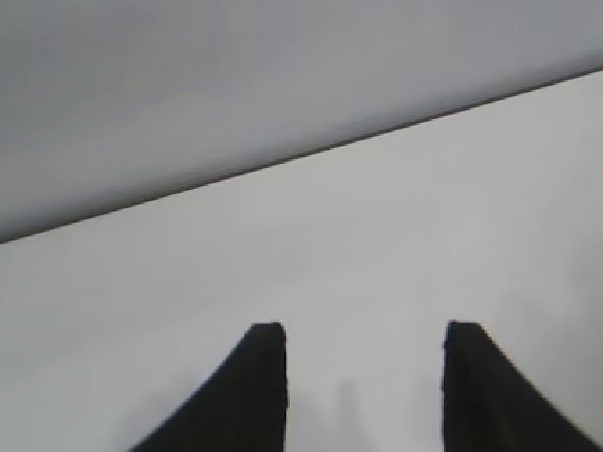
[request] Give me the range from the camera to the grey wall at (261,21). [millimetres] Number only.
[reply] 268
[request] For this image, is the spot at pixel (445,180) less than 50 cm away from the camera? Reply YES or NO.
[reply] YES.
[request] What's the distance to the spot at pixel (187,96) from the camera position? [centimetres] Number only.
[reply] 29.6
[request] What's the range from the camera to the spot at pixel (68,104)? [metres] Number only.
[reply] 0.282
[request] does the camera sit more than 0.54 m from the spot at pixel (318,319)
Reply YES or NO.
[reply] NO.
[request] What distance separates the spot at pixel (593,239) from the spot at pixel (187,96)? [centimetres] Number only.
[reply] 19.1
